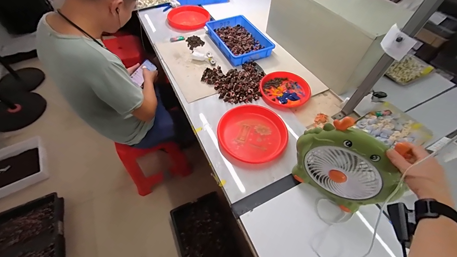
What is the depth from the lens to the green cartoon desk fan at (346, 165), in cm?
51.8
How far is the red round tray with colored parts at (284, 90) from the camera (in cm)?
82.7
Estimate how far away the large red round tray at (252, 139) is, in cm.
70.9
